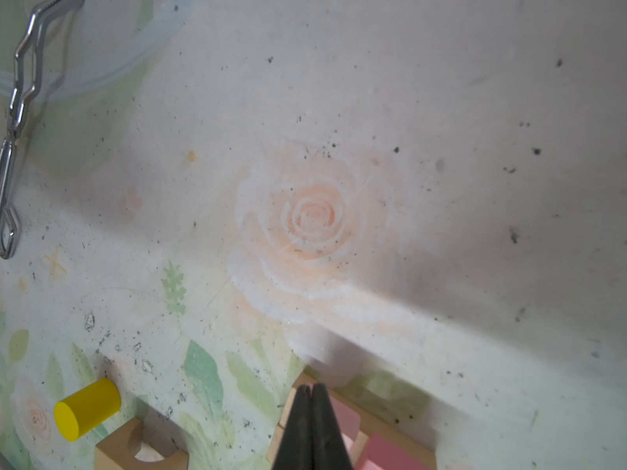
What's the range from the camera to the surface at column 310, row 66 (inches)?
5.2 inches
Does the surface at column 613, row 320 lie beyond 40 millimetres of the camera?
yep
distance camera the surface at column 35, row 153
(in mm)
224 millimetres
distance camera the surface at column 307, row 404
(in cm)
7.9 centimetres
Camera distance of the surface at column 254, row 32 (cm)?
14.3 centimetres
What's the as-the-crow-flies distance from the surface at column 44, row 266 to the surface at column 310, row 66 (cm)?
28.1 centimetres
